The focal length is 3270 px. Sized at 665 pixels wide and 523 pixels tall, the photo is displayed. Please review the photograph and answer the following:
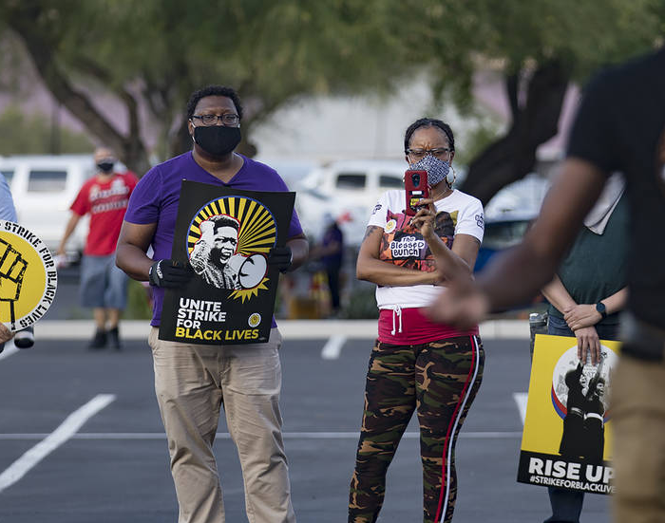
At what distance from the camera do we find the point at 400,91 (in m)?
72.4

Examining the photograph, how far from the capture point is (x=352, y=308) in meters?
43.0

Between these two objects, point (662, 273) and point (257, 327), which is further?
point (257, 327)

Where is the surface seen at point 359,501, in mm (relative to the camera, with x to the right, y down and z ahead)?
(112, 990, 13504)

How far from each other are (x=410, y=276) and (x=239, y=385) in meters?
1.36

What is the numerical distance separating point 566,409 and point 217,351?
171 centimetres

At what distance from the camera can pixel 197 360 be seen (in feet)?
47.1

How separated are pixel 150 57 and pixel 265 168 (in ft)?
98.1

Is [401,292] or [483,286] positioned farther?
[401,292]

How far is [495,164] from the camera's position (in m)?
56.1

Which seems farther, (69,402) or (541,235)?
(69,402)

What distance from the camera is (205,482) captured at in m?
14.2

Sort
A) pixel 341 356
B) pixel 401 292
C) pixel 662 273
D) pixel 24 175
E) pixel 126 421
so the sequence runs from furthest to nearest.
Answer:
pixel 24 175 > pixel 341 356 > pixel 126 421 > pixel 401 292 > pixel 662 273

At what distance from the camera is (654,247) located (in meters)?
6.75

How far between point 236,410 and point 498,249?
29.4 metres

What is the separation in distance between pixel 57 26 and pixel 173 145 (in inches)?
129

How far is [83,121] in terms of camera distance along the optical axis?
46.7 m

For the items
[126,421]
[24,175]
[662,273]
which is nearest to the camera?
[662,273]

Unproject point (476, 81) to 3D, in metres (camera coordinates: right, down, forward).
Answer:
(2.59, -3.25, 58.88)

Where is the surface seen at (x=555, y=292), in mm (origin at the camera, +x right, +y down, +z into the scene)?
(998, 141, 14659)

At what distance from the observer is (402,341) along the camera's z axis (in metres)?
13.3

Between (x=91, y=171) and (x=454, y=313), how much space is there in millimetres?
61504

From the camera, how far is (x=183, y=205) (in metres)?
14.1
